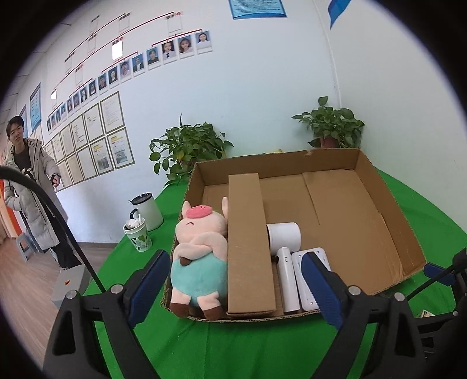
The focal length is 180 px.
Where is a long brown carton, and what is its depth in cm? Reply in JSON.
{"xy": [248, 245], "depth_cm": 24.0}
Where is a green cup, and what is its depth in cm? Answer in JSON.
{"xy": [139, 236], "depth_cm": 40.8}
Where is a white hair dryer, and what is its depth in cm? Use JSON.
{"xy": [285, 251], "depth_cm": 25.9}
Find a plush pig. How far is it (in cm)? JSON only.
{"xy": [198, 251], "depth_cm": 22.7}
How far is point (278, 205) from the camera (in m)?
0.379
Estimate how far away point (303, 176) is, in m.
0.418
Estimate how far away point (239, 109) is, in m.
1.032
